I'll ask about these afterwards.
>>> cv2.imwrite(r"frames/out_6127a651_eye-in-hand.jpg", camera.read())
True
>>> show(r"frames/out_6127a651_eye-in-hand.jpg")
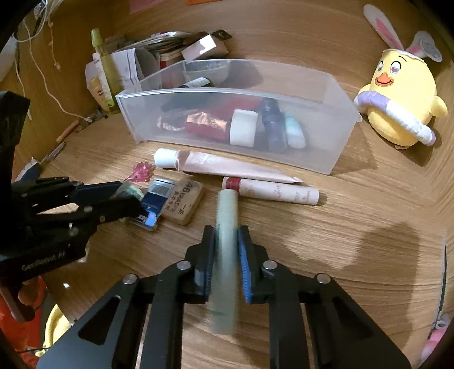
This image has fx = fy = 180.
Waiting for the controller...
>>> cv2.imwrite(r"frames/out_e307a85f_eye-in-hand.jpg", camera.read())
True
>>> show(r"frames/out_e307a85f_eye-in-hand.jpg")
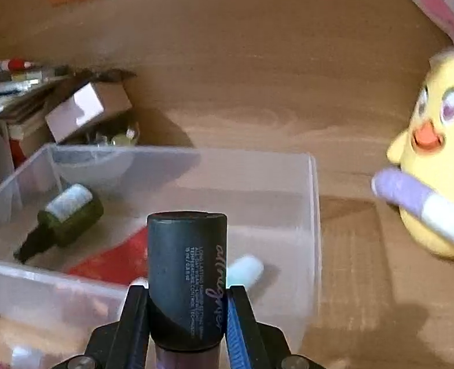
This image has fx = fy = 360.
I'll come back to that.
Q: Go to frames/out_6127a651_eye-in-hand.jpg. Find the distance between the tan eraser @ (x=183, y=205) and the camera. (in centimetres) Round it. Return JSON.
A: {"result_cm": 14}
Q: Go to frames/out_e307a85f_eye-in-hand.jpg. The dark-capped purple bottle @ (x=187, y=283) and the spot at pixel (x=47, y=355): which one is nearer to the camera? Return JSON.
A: {"result": "dark-capped purple bottle @ (x=187, y=283)"}
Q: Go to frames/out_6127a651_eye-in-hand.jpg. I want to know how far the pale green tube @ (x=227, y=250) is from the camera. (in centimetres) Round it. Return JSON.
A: {"result_cm": 11}
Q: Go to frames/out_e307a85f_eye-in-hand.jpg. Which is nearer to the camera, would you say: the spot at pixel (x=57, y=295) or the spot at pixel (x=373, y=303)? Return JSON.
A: {"result": "spot at pixel (x=57, y=295)"}
